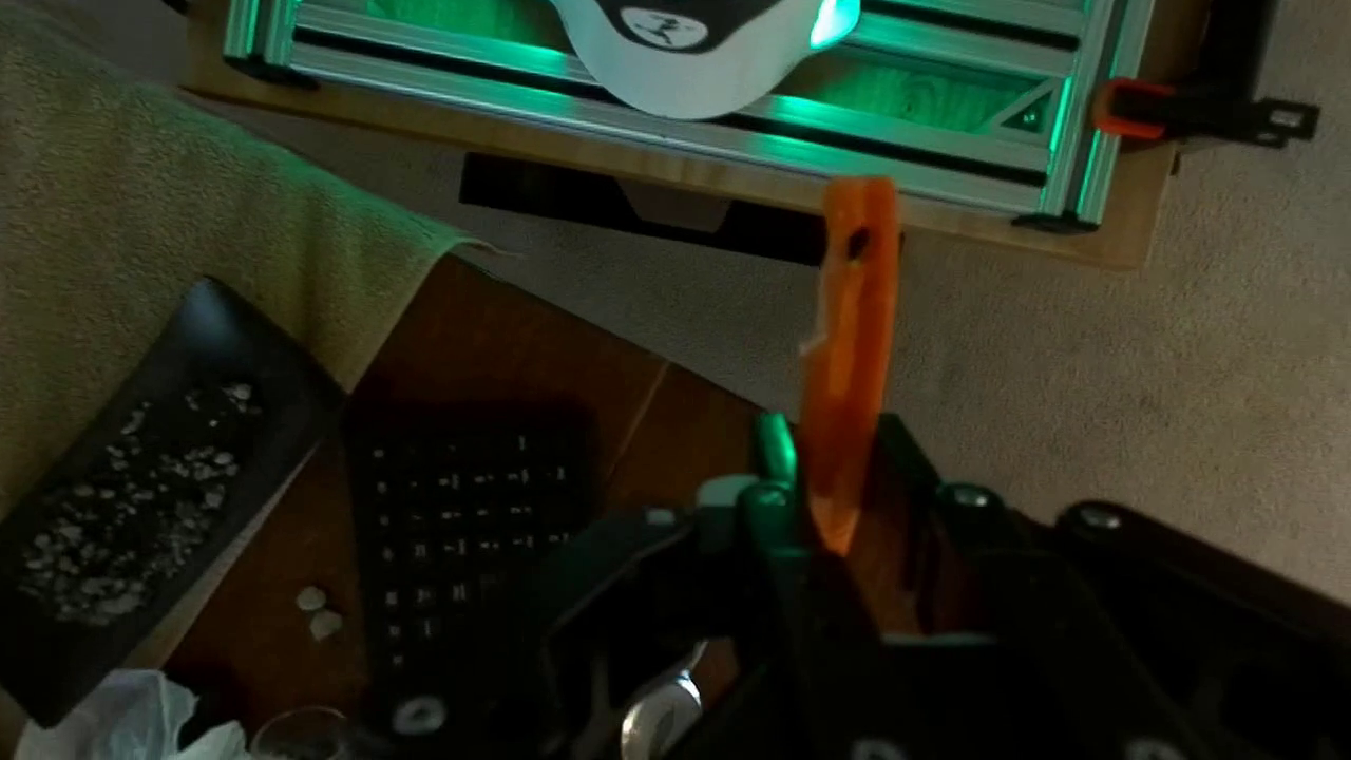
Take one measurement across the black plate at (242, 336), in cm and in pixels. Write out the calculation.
True size: about 10.7 cm
Edge pixels: (67, 449), (221, 575)
Size in the image = sqrt((221 - 67)^2 + (575 - 449)^2) = 199 px
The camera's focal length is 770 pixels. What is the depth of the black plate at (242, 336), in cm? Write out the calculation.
Distance from the camera = focal length * true size / size in the image = 770 * 10.7 / 199 = 41.4 cm
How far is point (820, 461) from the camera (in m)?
0.158
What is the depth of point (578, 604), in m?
0.099
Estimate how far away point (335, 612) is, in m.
0.460
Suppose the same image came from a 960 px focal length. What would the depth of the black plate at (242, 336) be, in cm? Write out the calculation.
Distance from the camera = focal length * true size / size in the image = 960 * 10.7 / 199 = 51.6 cm
